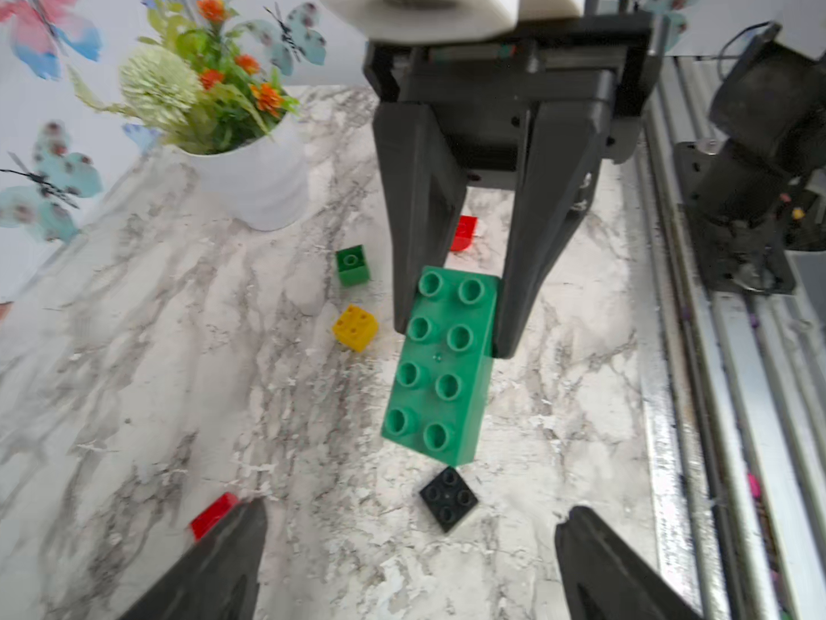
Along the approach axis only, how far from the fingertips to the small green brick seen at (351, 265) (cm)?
30.8
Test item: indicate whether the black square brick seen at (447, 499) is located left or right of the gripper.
right
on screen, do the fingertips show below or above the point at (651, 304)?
Below.
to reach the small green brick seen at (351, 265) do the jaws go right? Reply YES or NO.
NO.
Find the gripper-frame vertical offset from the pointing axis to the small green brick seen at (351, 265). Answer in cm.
down by 5.9
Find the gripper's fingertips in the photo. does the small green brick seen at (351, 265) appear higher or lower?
Higher.
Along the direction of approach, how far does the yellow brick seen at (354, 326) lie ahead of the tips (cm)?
24.6
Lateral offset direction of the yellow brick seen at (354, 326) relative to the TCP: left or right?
left
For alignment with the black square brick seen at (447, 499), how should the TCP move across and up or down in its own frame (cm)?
right by 3.1; down by 16.1
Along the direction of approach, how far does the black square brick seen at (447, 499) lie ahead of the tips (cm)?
12.9
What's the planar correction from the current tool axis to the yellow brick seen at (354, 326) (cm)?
left by 4.7; down by 9.1
